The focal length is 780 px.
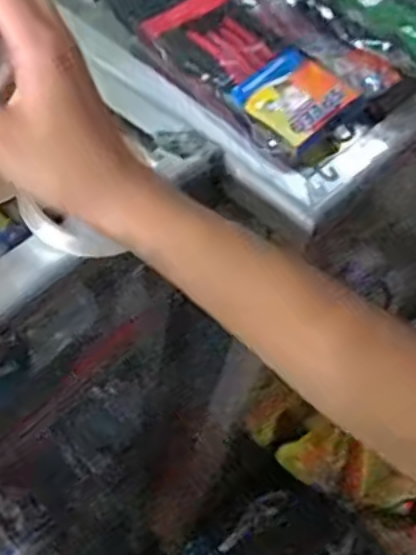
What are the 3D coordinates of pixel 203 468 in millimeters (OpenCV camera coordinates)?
(-8, 275, 1132)

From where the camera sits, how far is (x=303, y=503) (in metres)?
1.137

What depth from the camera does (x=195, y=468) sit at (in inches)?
44.53

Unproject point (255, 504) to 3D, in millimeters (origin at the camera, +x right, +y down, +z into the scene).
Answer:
(66, 325, 1134)

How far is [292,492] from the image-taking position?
113.8cm

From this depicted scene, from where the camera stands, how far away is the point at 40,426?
3.624 ft

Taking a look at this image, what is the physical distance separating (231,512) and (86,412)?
0.251 m

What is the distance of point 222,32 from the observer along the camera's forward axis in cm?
58.9

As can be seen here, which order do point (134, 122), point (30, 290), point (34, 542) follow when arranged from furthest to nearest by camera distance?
point (34, 542) → point (134, 122) → point (30, 290)

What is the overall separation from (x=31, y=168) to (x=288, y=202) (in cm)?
22.6

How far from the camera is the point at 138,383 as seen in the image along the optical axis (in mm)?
1137

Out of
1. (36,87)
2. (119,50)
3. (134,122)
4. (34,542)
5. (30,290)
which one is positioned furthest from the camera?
(34,542)

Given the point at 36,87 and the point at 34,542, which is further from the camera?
the point at 34,542

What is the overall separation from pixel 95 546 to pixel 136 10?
2.521 feet

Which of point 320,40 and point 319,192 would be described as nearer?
point 319,192

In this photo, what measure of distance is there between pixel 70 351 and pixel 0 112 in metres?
0.813

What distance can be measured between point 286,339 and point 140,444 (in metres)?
0.776

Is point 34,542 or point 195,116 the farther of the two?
point 34,542

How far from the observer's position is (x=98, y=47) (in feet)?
1.953

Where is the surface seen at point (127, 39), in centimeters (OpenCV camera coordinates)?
(-6.2, -18.3, 59.7)

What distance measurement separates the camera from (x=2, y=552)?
105.2 cm

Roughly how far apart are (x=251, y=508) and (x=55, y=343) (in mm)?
367

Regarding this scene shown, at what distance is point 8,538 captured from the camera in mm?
1061
